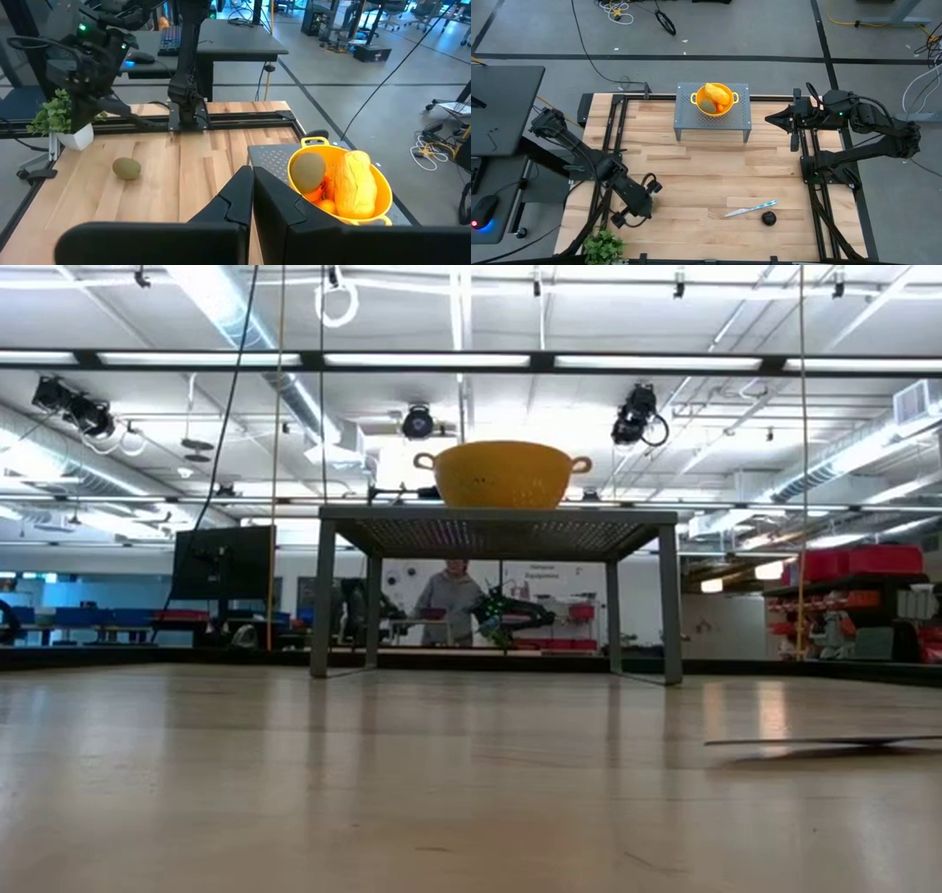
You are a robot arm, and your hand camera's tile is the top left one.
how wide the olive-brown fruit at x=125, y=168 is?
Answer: 69 millimeters
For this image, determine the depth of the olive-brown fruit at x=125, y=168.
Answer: 596 millimeters
